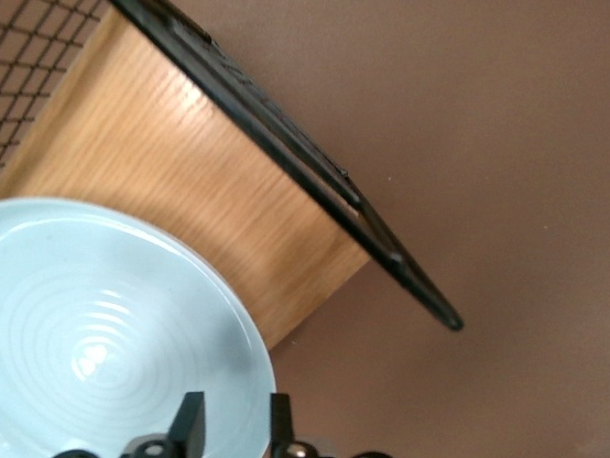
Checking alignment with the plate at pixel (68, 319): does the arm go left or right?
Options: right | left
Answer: left
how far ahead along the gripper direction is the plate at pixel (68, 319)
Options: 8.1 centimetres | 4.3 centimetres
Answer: 4.3 centimetres
